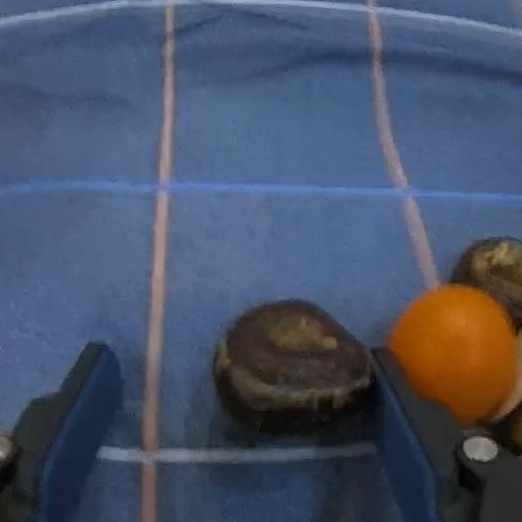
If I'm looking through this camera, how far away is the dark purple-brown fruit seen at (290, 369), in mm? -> 100 millimetres
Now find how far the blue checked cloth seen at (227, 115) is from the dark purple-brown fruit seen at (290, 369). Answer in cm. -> 11.4 centimetres
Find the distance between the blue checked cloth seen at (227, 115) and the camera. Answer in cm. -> 18.3 centimetres
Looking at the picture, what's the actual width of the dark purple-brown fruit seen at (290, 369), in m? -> 0.034 metres
